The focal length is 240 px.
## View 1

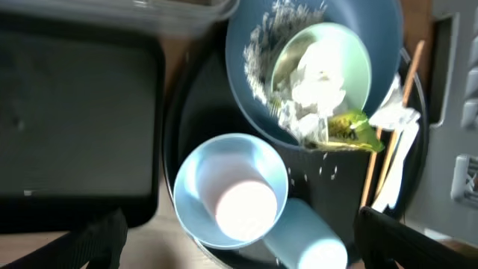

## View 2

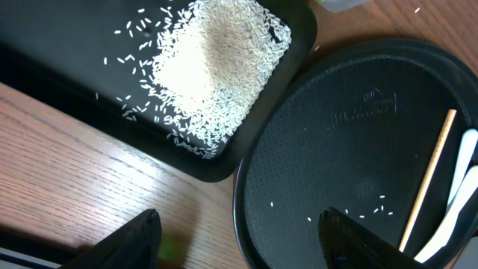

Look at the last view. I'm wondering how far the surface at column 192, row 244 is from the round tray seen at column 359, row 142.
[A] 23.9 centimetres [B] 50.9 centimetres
A
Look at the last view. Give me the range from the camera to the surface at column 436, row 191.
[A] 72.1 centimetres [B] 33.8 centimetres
B
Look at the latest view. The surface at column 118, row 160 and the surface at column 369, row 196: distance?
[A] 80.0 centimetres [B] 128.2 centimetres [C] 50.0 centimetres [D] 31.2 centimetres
D
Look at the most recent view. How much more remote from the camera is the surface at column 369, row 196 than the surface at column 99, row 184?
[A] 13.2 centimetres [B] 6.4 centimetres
B
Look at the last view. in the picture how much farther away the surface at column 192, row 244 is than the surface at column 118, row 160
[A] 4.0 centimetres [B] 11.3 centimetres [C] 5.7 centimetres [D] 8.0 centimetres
A
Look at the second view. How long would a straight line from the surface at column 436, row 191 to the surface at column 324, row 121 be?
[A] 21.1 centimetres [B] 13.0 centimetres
A
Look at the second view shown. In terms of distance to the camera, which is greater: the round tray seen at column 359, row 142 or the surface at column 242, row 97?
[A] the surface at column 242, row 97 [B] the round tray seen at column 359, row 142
B
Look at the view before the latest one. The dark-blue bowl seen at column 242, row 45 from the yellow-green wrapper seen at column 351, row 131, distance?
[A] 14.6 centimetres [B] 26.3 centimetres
A
